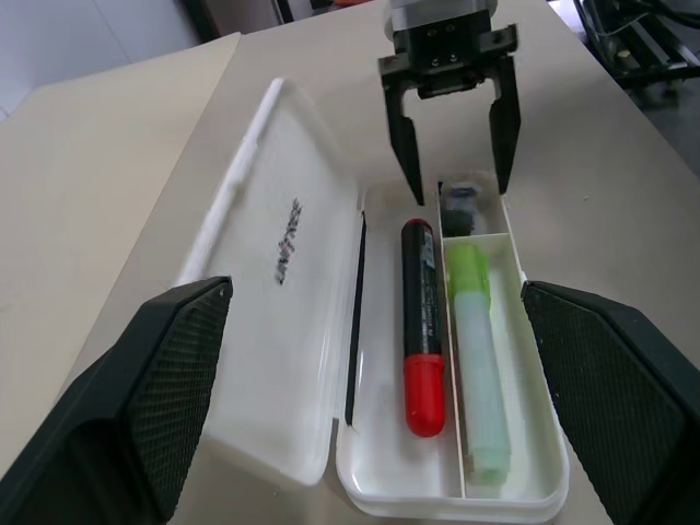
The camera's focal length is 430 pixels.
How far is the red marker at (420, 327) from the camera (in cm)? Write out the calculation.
True span ≈ 1.8 cm
Endpoints: (403, 328), (440, 327)
Apparent span = sqrt((440 - 403)^2 + (328 - 327)^2) = 37 px
Depth = focal length * true span / apparent span = 430 * 1.8 / 37 = 20.9 cm
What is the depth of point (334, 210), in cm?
25.8
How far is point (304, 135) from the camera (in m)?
0.246
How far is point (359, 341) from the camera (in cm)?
22.6
